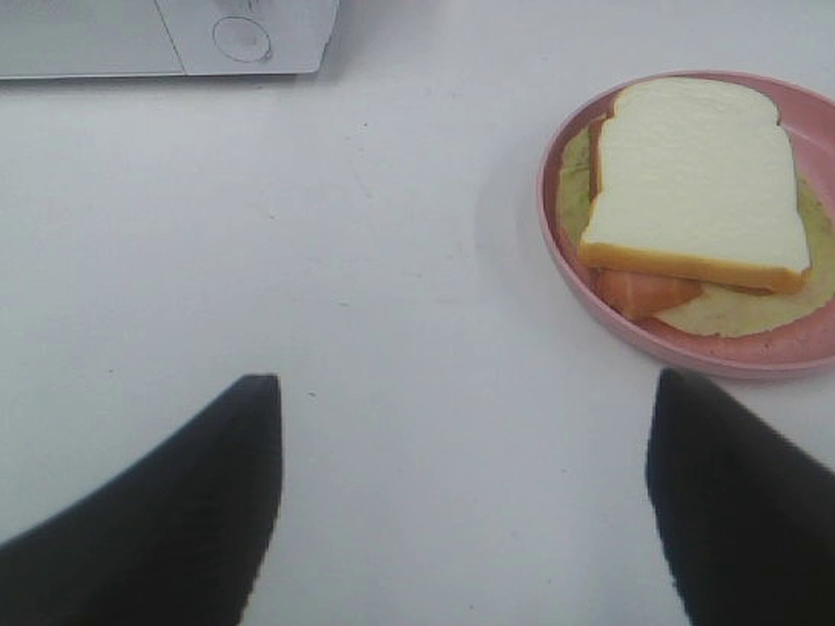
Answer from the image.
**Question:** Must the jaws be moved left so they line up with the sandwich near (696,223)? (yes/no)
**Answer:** no

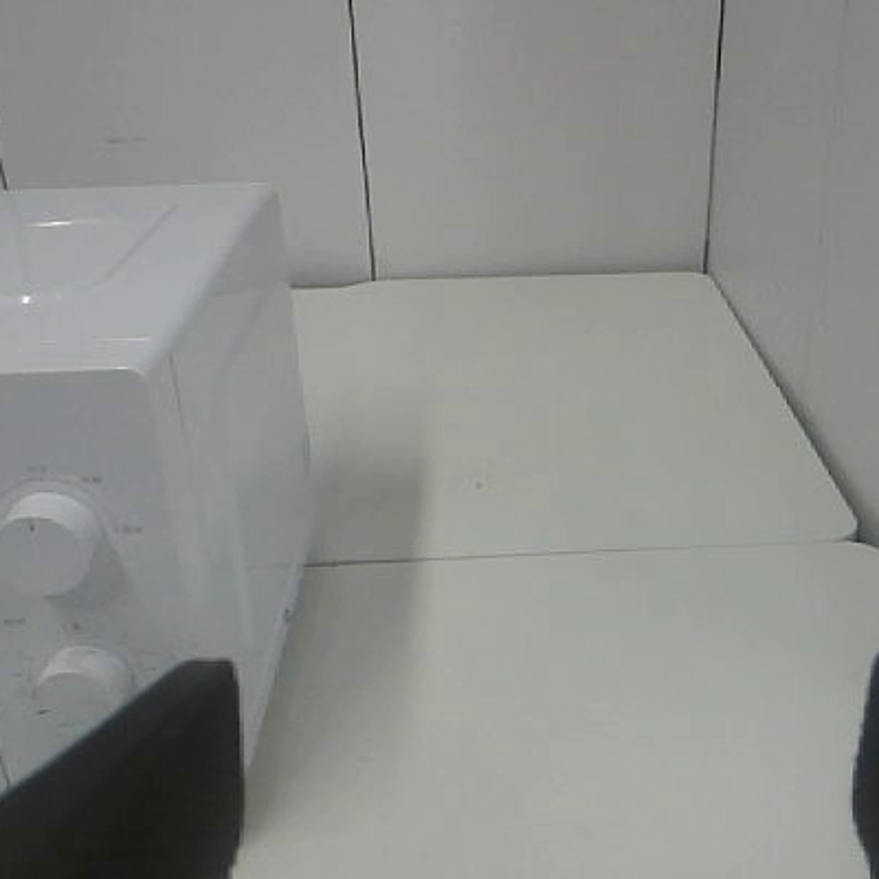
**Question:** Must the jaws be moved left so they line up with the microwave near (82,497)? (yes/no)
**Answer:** yes

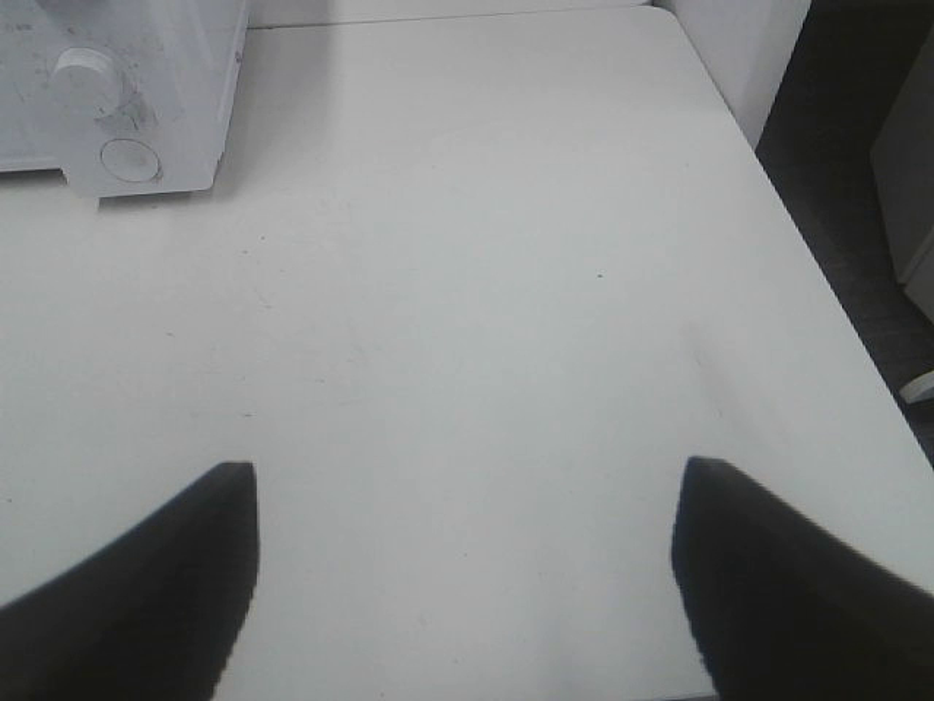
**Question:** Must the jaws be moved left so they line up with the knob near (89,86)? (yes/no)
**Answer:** yes

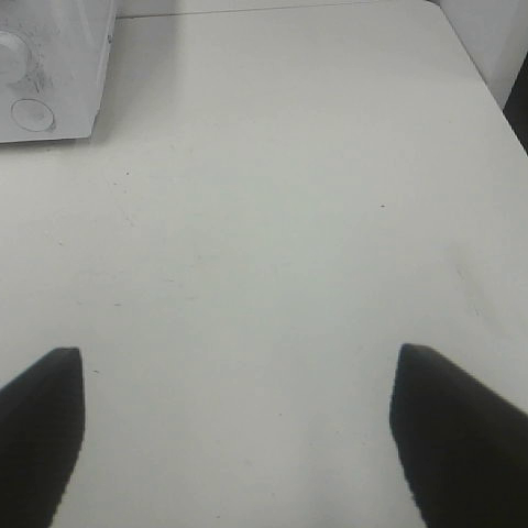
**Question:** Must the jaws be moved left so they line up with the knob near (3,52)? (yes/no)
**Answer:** yes

